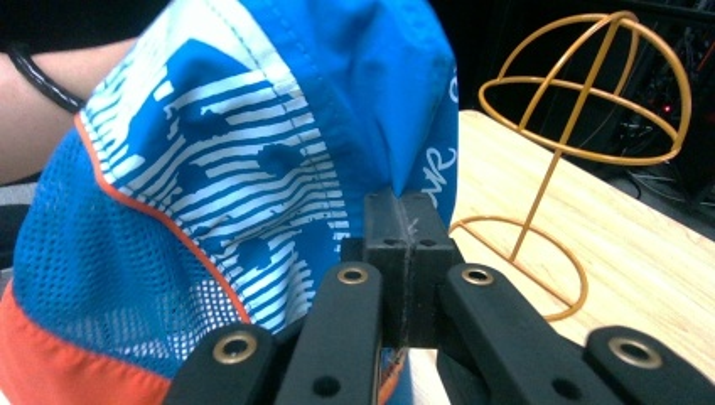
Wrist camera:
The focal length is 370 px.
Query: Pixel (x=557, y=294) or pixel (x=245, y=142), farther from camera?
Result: pixel (x=557, y=294)
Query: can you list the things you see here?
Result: blue fabric hat, wire stand, black gripper, wooden table, someone's arm with a black wristband
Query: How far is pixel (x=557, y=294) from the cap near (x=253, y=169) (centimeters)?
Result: 38.1
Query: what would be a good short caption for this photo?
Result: robot gripper holding a fabric hat
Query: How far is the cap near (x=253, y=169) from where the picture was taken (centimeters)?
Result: 10.4
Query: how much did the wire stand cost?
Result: can't tell the price of the wire stand from a photo.
